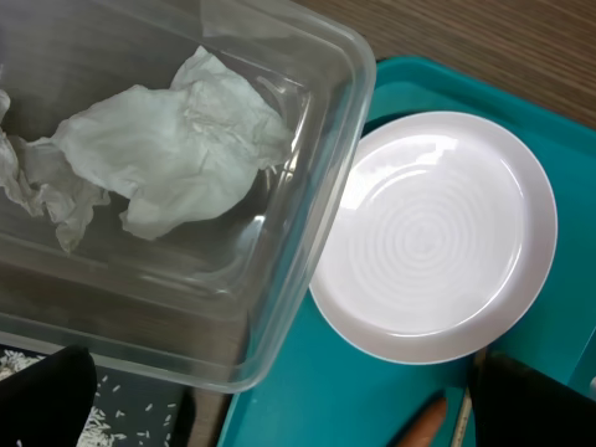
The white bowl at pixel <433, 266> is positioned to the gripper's right.
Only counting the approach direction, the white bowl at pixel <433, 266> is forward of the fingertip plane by 8 inches.
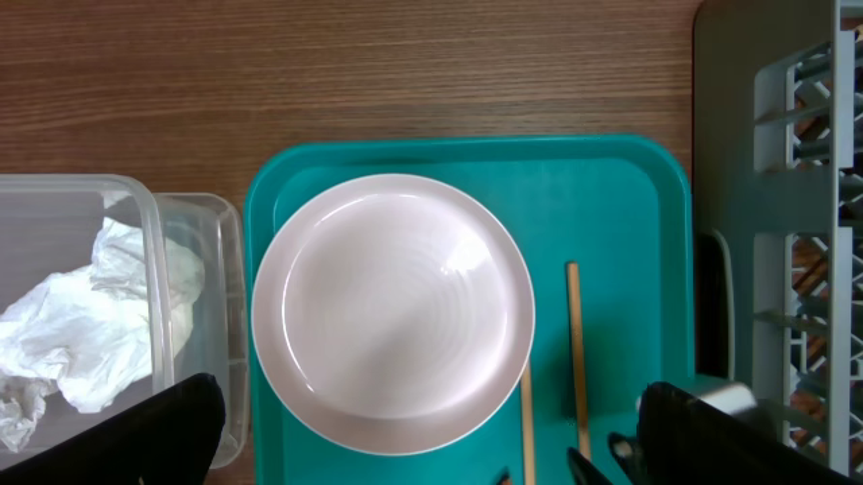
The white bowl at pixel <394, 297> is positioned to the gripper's left.
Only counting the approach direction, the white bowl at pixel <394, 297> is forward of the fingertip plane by 7 inches.
